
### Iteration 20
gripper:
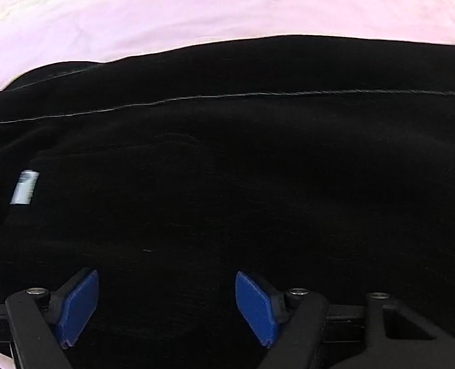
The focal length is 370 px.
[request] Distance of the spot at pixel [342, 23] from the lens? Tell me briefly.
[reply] Roughly 0.36 m.
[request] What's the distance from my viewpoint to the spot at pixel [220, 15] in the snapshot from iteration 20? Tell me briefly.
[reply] That's 0.39 m.

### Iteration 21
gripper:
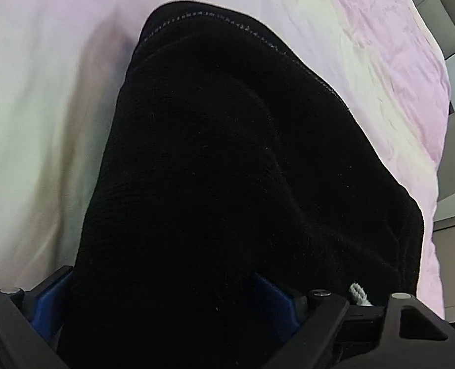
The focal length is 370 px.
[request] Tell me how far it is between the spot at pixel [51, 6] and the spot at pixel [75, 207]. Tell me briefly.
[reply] I get 0.10 m.
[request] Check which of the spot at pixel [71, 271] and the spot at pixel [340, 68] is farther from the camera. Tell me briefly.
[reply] It would be the spot at pixel [340, 68].

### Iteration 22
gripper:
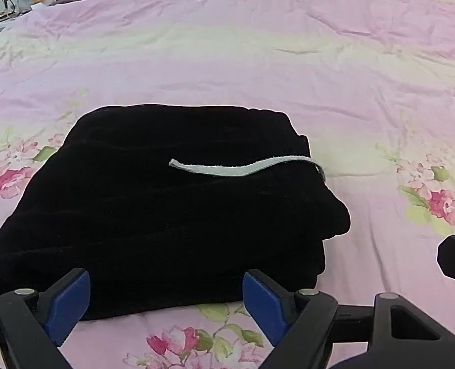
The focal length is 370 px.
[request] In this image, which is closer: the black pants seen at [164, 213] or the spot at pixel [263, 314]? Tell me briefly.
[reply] I'd say the spot at pixel [263, 314].
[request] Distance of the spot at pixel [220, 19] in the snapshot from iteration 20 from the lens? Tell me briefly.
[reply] 0.39 m from the camera.

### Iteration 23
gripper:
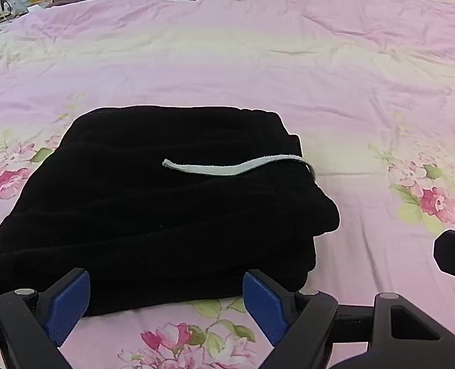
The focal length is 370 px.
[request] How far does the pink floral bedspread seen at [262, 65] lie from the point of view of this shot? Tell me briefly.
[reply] About 0.72 m.
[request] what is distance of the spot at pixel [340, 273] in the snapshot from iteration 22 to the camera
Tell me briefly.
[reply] 0.34 m, roughly.
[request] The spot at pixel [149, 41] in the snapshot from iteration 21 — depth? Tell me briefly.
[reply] 0.16 m or so.
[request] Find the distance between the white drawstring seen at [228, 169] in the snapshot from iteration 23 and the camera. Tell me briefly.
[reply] 0.36 m or so.
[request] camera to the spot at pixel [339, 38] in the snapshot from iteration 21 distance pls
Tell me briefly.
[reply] Depth: 0.50 m.
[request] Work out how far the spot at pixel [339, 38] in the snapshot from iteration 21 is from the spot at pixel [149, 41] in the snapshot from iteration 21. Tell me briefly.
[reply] 0.42 m or so.
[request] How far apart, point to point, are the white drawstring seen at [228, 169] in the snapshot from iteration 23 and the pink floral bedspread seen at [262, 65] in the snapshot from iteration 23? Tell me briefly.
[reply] They're about 0.43 m apart.
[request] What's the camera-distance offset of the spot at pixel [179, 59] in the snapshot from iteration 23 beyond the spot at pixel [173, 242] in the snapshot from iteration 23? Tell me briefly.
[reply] It's 0.45 m deeper.
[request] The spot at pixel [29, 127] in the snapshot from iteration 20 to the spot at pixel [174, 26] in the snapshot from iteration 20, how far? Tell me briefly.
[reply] About 0.22 m, straight-line.
